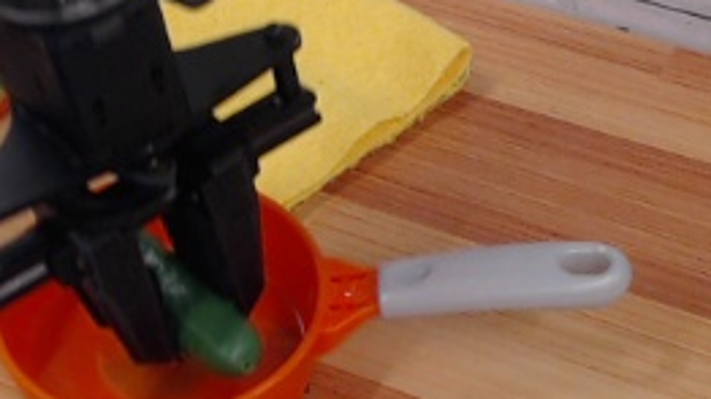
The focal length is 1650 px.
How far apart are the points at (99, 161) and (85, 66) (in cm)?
2.5
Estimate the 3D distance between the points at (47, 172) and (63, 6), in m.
0.05
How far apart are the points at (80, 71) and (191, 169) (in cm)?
5.1
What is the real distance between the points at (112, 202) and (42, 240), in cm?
2.0
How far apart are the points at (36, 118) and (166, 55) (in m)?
0.04
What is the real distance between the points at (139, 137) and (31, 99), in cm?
3.0
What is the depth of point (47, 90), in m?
0.38
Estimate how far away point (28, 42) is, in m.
0.37
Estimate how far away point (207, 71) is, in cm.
40.5
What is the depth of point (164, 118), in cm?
38.9
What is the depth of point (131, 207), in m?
0.40
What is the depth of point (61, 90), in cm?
37.1
